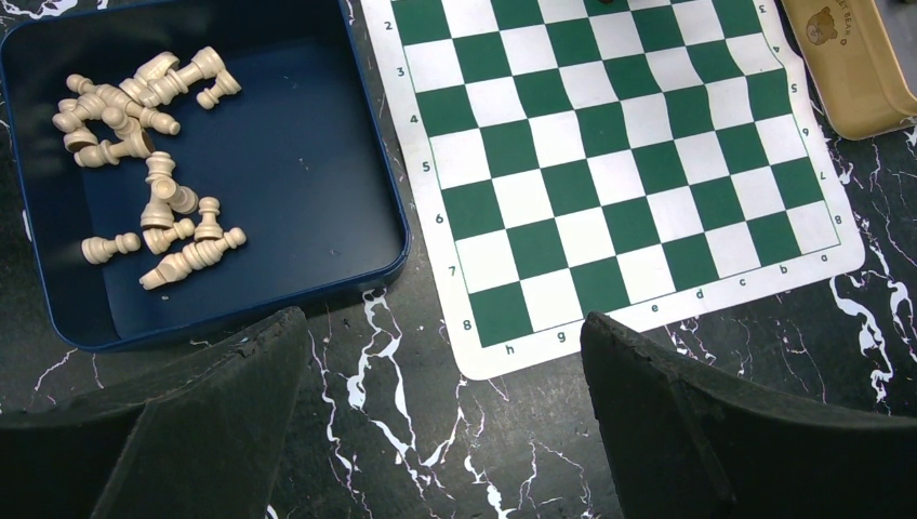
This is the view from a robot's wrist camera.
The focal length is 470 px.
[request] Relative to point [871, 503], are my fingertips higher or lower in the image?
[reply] In the image, the fingertips appear higher than point [871, 503].
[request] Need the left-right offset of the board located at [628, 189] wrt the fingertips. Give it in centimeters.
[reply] Looks like 13.3cm right.
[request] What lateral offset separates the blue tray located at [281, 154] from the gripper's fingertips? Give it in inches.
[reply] Around 4.4in left.
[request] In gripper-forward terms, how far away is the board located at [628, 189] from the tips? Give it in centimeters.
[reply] The board located at [628, 189]: 17.9cm.
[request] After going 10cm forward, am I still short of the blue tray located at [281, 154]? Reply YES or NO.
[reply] YES
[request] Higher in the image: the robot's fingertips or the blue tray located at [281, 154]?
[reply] In the image, the blue tray located at [281, 154] appears higher than the robot's fingertips.
